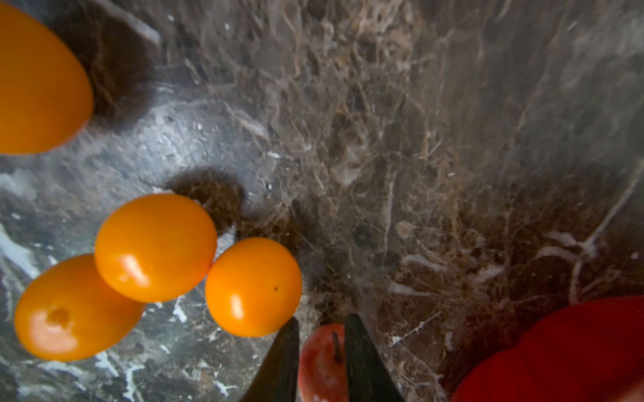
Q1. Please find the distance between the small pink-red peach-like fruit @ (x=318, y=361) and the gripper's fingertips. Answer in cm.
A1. 1.1

